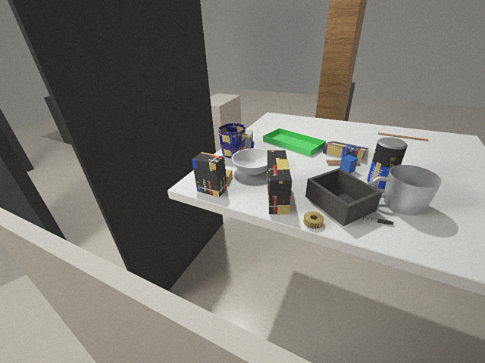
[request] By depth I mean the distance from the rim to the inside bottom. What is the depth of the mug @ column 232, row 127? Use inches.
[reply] Around 3 in
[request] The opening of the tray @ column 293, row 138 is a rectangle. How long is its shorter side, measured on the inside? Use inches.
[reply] Around 4 in
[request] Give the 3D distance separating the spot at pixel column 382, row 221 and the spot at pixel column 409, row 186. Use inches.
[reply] Around 4 in
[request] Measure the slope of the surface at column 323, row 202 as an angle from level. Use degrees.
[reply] Around 90°
